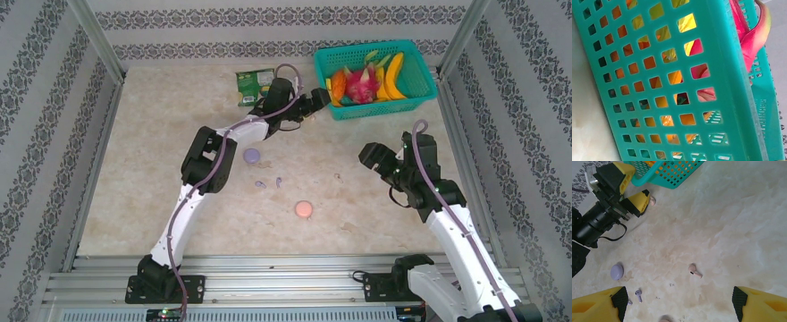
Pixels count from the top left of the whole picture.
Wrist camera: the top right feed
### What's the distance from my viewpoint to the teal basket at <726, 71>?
0.084 meters

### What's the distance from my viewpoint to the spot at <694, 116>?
0.102 meters

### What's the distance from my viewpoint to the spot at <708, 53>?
0.088 meters

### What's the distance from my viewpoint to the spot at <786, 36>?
0.509 meters

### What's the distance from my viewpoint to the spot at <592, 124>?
0.138 meters

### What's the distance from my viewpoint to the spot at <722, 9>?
0.081 meters

